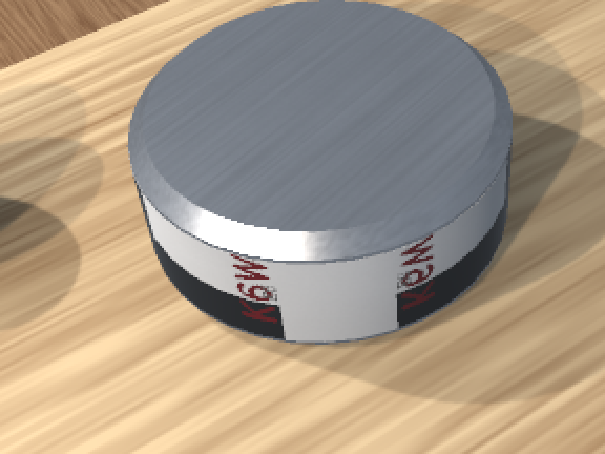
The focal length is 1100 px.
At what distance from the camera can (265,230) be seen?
21.9 centimetres

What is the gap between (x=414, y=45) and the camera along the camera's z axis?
255mm

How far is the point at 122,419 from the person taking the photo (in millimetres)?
233

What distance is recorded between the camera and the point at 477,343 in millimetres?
238

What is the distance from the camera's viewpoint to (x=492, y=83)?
0.24 m

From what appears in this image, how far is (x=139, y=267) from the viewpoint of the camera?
10.33 inches
